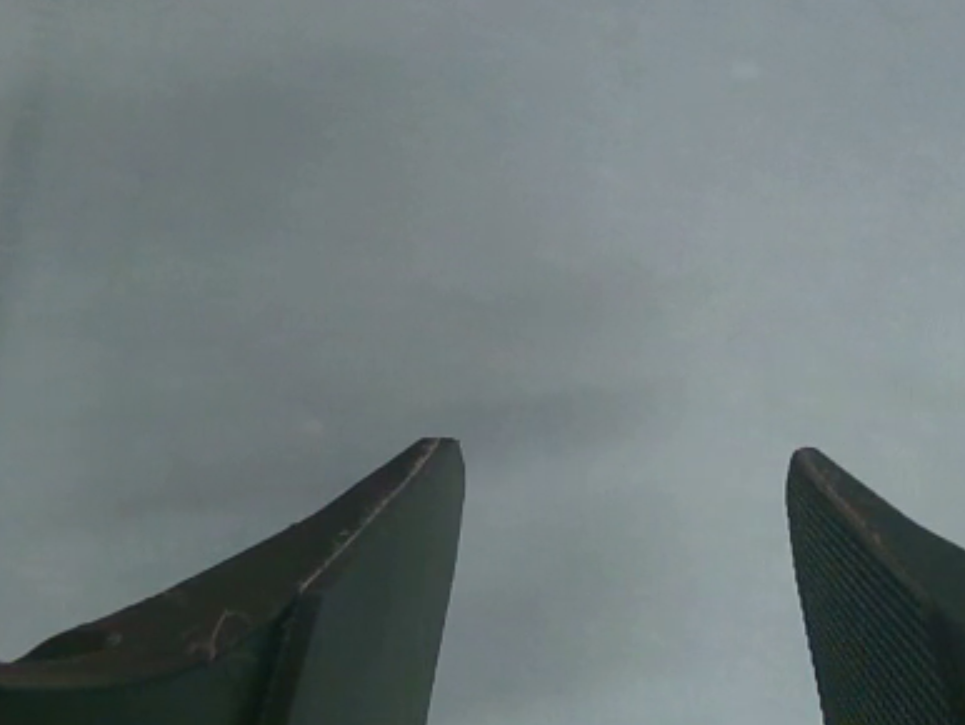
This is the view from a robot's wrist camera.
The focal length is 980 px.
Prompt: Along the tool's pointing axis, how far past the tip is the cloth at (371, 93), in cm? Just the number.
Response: 6.7

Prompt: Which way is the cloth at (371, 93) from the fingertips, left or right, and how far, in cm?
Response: left: 4.5

